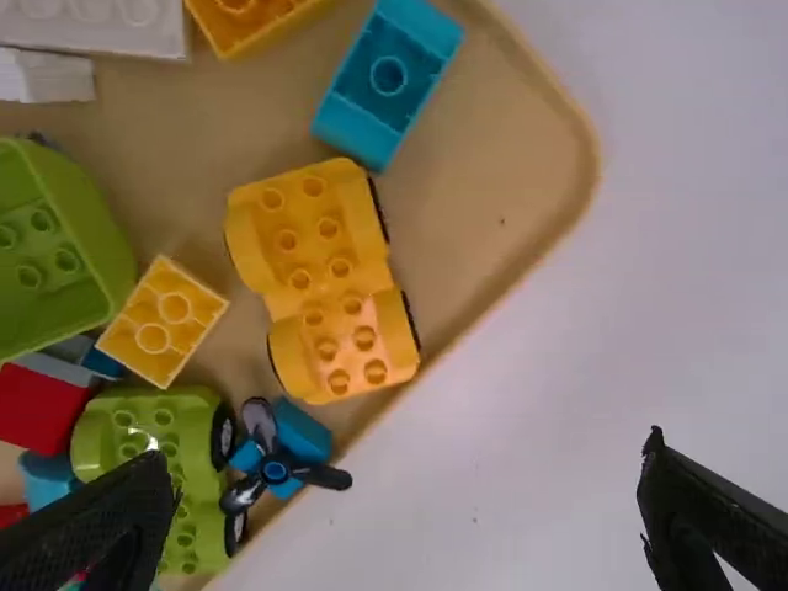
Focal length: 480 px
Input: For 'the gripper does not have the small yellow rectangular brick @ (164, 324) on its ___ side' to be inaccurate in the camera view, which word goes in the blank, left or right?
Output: left
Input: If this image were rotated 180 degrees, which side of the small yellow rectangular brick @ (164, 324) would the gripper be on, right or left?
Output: left
